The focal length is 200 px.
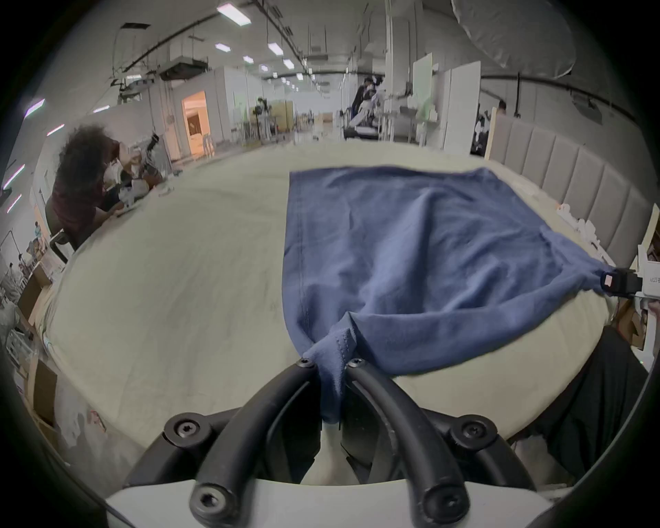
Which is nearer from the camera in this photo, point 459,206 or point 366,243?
point 366,243

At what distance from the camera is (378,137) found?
3.345 metres

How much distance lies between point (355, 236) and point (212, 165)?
2.382ft

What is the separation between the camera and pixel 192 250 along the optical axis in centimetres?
21.5

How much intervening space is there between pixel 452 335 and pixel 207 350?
18.5 cm

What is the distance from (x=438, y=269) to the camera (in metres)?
0.176

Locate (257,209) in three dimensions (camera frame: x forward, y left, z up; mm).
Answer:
(281, 112, 85)

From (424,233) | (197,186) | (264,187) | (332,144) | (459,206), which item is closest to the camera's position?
(424,233)

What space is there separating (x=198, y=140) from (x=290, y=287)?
25.828 ft

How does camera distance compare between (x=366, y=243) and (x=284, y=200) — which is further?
(x=284, y=200)

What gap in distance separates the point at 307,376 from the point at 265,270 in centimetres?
12.6

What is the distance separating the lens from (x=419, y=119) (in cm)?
290.2

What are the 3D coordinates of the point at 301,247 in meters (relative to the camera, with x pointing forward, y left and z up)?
(0.205, 0.031, 0.019)

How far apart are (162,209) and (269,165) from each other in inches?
12.39

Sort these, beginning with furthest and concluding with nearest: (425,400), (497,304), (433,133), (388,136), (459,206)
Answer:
1. (388,136)
2. (433,133)
3. (459,206)
4. (497,304)
5. (425,400)

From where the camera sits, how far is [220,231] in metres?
0.243

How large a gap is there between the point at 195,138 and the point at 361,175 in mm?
7816

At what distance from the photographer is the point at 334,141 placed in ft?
2.676

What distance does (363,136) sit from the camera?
3.279m

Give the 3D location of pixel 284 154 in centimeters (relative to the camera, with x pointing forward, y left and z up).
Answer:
(59.7, 15.8, 38.0)

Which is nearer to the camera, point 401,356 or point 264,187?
point 401,356

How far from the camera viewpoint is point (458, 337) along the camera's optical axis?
119mm

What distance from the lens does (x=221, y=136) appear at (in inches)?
197.46
